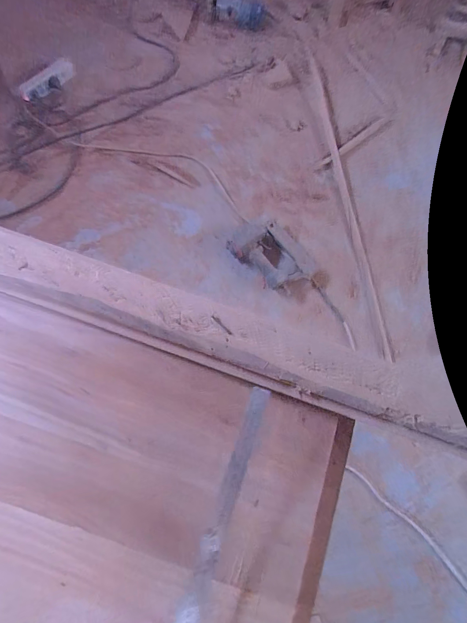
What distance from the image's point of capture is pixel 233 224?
97.6cm

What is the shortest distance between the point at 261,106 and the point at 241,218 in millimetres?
496

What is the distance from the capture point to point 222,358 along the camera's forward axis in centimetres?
42.6

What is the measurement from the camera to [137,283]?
44.5 cm

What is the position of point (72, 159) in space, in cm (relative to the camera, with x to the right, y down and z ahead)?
(-52.2, -49.2, 107.0)

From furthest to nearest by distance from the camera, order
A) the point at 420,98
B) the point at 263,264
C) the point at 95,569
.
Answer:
the point at 420,98 > the point at 263,264 > the point at 95,569

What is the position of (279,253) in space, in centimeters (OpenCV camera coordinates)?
(13.5, -16.8, 96.0)

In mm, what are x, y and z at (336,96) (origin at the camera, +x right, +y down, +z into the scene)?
(366, -765, 1174)

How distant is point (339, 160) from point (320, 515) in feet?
3.45

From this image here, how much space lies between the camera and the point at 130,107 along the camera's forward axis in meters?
1.13

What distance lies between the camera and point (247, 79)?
1.21 metres

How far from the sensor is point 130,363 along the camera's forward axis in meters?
0.43

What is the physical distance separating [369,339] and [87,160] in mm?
1027

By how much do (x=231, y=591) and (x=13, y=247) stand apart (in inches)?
19.74

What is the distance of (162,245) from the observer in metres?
0.96

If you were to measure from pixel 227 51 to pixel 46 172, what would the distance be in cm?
80.1

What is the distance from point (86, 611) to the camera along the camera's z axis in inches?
13.93

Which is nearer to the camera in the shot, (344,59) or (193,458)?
(193,458)

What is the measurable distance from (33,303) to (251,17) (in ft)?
4.70

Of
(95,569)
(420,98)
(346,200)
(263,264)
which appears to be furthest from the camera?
(420,98)

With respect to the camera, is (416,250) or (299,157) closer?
(416,250)

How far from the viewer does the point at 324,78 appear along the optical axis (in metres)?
1.20

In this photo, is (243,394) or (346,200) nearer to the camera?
(243,394)
